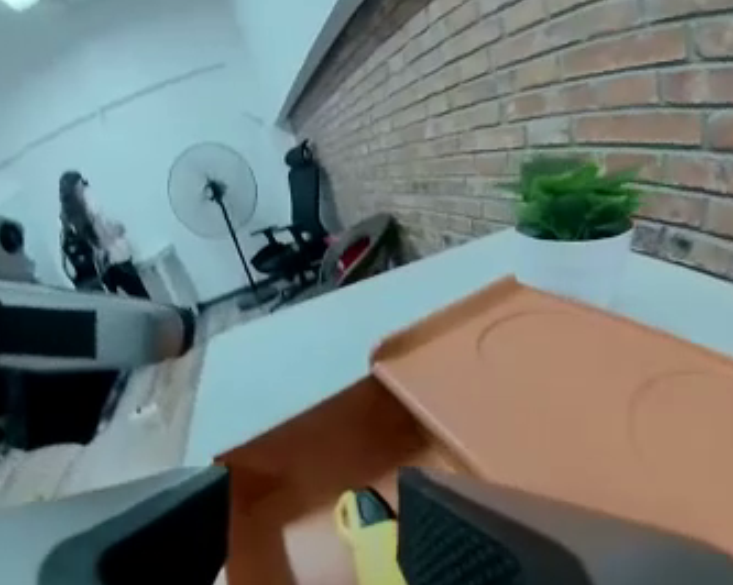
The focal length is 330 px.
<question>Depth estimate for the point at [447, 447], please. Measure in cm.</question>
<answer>Looks like 16 cm.</answer>
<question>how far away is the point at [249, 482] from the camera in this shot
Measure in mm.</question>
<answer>About 198 mm from the camera.</answer>
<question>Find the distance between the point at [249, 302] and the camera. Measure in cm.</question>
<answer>Estimated at 285 cm.</answer>
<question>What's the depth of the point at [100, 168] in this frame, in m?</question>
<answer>2.29 m from the camera.</answer>
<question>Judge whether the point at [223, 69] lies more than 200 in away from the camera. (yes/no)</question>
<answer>no</answer>
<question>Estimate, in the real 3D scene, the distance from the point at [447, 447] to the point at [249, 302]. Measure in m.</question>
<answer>Roughly 2.90 m in a straight line.</answer>
